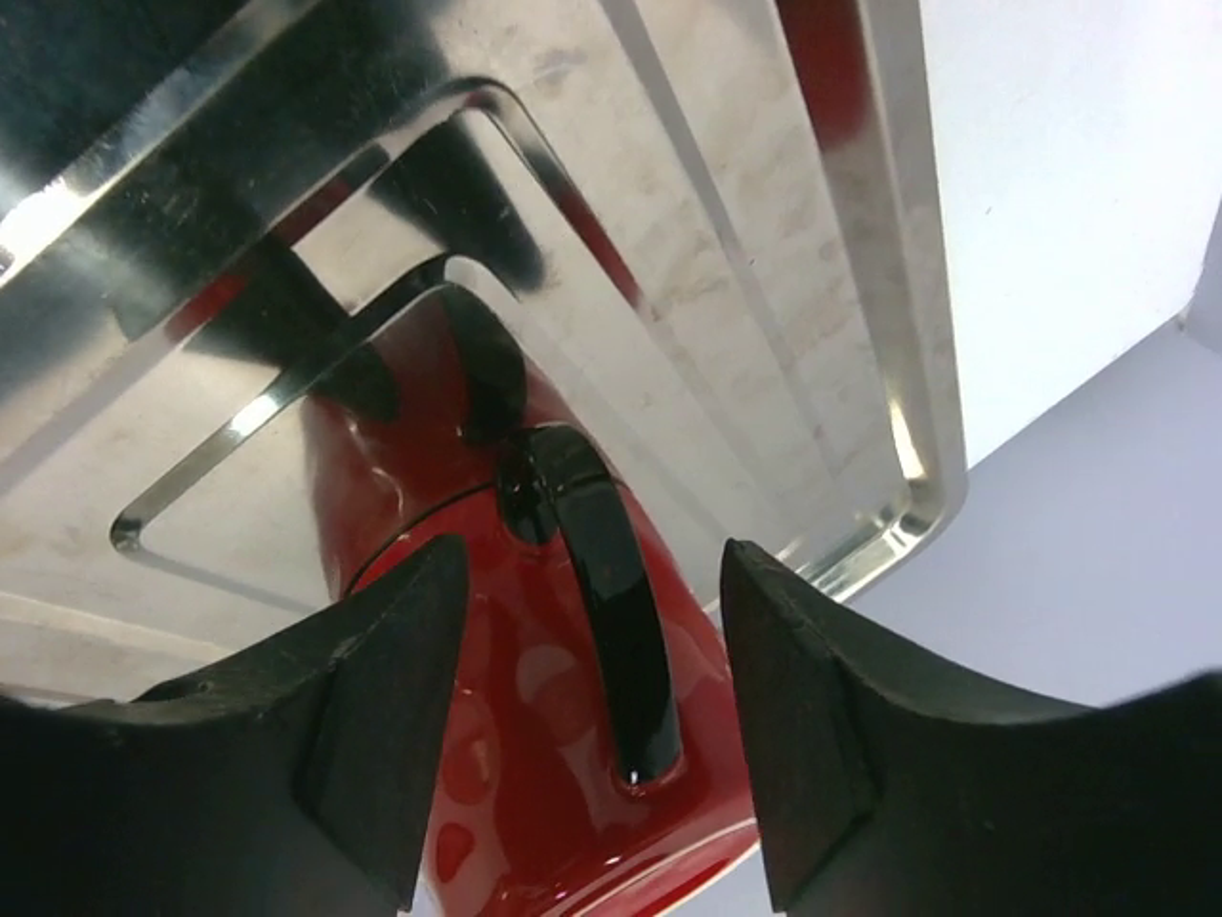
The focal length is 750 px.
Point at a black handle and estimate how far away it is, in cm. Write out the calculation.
Location: (554, 478)
Endpoints: (528, 430), (677, 757)
Size in the image = √((677 - 528)² + (757 - 430)²) = 359 px
True size ≈ 6.7 cm
Distance = focal length · true size / size in the image = 750 · 6.7 / 359 = 14.0 cm
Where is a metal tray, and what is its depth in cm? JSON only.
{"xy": [722, 281], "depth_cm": 16.4}
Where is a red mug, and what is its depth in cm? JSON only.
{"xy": [592, 793], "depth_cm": 13.0}
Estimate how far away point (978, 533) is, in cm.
35.0
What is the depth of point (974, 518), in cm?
35.3
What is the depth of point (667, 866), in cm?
13.6
